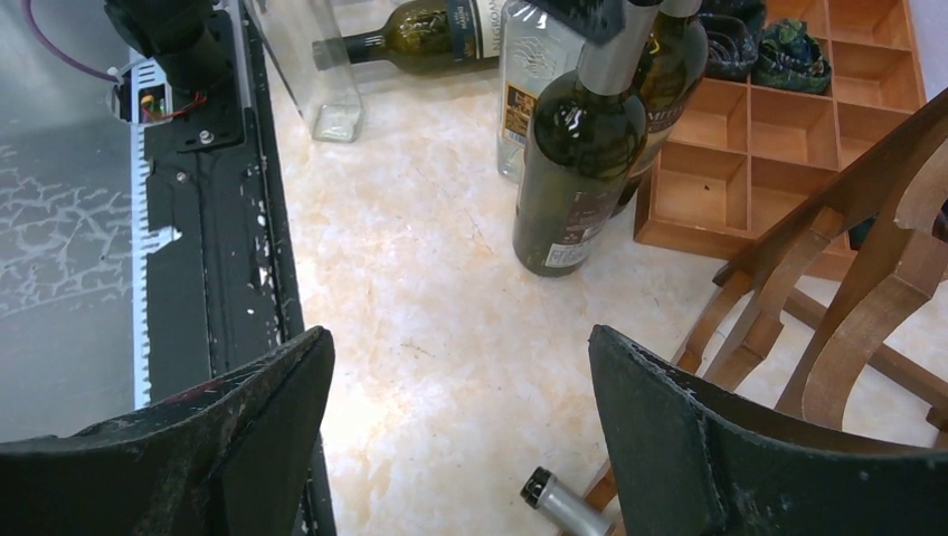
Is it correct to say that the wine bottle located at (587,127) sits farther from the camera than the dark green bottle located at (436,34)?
No
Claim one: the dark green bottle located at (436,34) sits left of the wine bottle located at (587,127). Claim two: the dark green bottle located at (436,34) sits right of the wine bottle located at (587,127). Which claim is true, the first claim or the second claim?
The first claim
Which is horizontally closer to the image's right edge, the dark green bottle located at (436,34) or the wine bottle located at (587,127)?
The wine bottle
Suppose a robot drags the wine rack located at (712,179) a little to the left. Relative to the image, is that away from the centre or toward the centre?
Toward the centre
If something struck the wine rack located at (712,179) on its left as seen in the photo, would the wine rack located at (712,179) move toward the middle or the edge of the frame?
The edge
